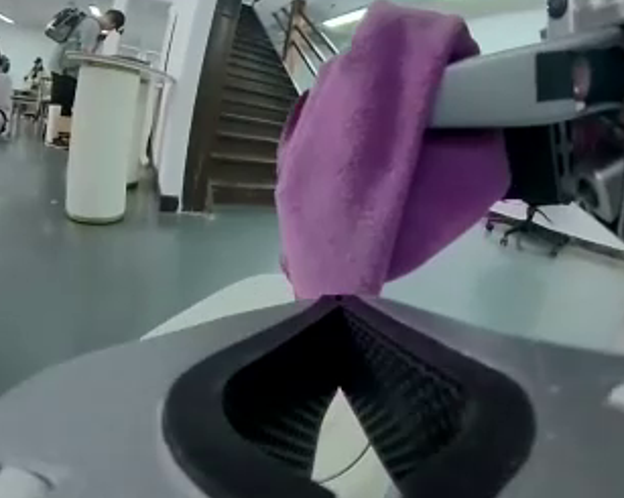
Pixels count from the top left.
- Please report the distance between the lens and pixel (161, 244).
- 131.5 centimetres
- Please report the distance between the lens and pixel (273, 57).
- 352.8 centimetres
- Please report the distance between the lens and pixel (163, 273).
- 111.5 centimetres
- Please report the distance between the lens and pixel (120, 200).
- 140.5 centimetres
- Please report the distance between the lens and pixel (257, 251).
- 144.5 centimetres
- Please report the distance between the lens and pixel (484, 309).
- 119.0 centimetres
